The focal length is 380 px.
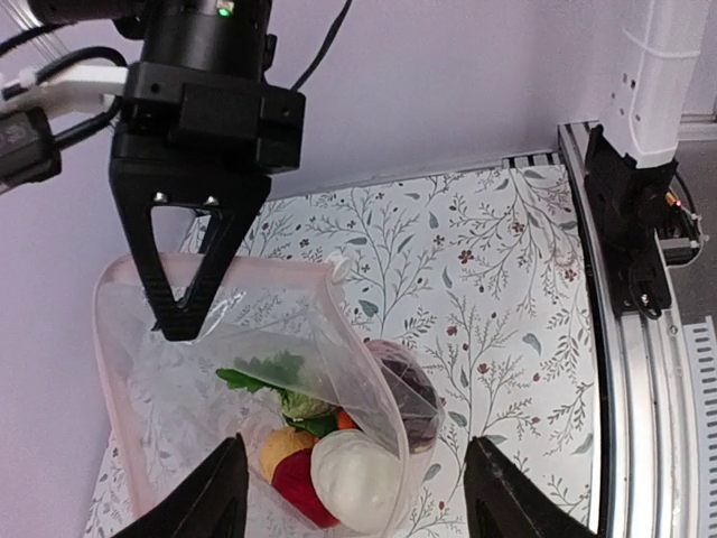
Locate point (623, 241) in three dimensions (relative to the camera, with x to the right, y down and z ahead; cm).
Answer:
(28.8, -2.4, 34.0)

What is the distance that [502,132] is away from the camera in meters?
0.536

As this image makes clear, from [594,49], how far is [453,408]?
48.7 cm

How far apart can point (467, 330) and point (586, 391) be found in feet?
0.478

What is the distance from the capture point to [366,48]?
0.460 meters

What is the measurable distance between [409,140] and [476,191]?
146mm

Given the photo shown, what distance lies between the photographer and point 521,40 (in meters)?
0.407

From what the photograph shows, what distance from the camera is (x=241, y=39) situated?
0.425 feet

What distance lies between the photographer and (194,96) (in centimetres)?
10.6

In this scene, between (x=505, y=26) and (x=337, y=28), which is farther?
(x=337, y=28)

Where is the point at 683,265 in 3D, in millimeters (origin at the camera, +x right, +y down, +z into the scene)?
(370, 1, 320)

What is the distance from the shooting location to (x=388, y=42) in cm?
44.7

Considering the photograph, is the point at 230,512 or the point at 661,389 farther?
the point at 661,389

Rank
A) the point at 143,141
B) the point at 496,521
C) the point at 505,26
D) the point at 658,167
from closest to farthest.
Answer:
1. the point at 496,521
2. the point at 143,141
3. the point at 658,167
4. the point at 505,26

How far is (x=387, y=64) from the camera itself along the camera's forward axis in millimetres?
476

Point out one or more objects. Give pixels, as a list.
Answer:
- food [356,480]
- bag [168,426]

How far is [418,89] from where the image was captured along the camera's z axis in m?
0.502

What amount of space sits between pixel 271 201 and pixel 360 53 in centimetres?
31.6
